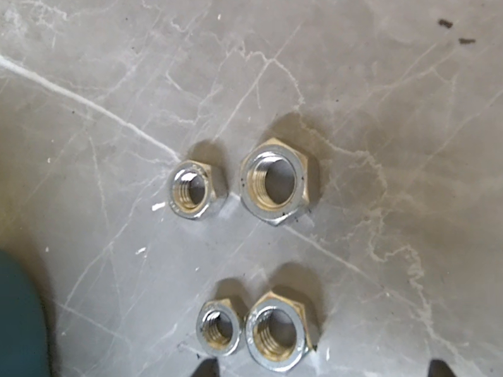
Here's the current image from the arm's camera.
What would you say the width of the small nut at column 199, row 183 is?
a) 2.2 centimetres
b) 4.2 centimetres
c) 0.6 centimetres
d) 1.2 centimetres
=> a) 2.2 centimetres
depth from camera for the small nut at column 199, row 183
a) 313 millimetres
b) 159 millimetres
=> b) 159 millimetres
